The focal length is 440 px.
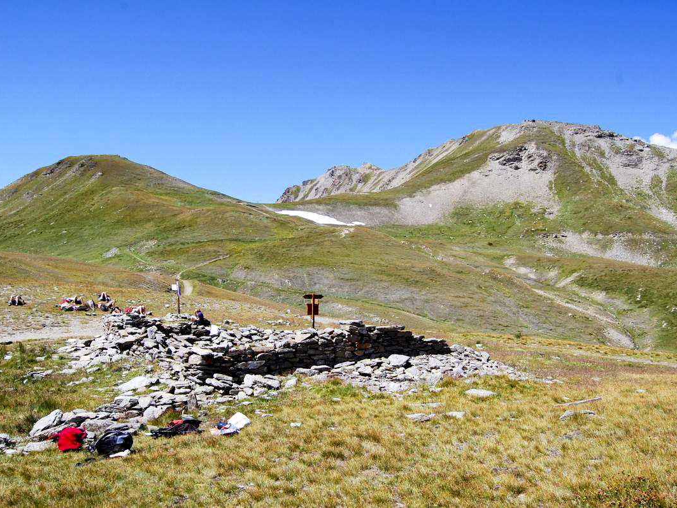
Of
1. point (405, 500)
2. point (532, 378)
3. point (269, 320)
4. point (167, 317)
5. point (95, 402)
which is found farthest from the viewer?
point (269, 320)

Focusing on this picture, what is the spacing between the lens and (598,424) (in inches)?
520

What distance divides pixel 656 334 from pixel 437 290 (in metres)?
34.2

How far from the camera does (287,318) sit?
142 ft

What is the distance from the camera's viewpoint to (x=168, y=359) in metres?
20.1

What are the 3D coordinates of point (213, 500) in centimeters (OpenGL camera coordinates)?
(-255, -502, -899)

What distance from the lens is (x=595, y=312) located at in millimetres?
79093

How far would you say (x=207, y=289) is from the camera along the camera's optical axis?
215ft

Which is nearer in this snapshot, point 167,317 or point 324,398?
point 324,398

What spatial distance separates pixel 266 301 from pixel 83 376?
46.2 meters

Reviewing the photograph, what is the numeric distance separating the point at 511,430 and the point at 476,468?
3173 mm

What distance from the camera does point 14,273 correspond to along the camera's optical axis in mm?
59641

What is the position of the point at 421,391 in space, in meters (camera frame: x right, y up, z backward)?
(3.42, -5.66, -18.33)

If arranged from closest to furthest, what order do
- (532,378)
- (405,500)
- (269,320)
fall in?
(405,500), (532,378), (269,320)

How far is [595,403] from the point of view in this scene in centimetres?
1551

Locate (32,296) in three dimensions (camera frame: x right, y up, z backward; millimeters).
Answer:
(-28877, -4062, -41356)

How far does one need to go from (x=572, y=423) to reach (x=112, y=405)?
1437 cm

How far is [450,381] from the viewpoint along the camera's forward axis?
1942cm

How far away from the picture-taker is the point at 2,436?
38.0ft

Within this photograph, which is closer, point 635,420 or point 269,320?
point 635,420

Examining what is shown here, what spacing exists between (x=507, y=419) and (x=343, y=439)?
561cm

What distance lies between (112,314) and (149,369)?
15.0 metres

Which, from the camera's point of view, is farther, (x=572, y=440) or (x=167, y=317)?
(x=167, y=317)
